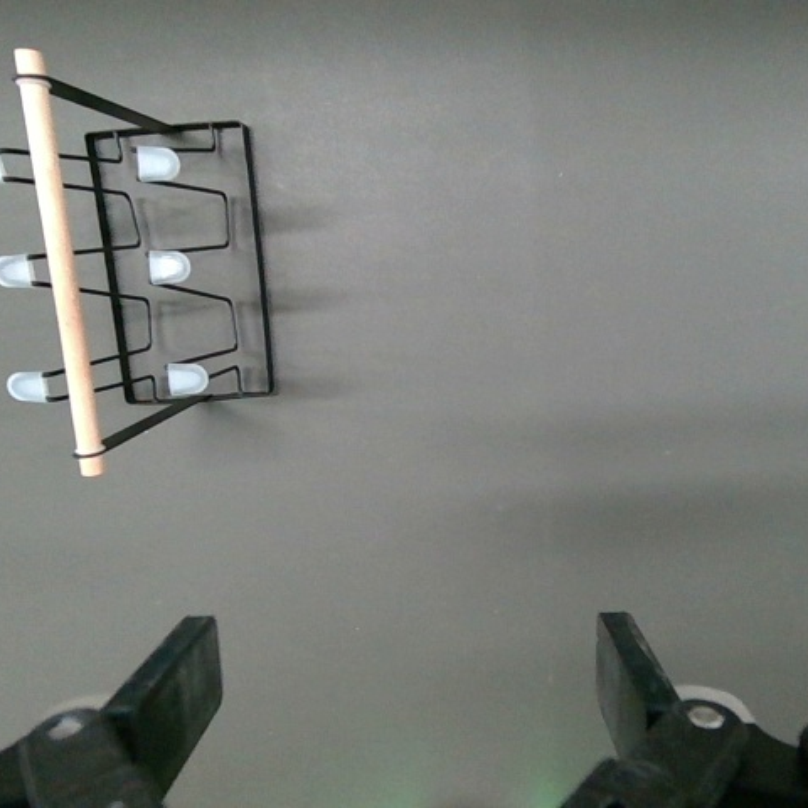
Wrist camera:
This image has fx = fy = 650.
Q: I'm trying to aim at the wooden handle — tell me the sideways and up/down shift. Tell me briefly.
A: Needs 225 mm left and 240 mm up to point at the wooden handle.
Q: Along the gripper's pointing direction, would the wooden handle lie beyond a 300 mm advance? Reply YES or NO.
A: NO
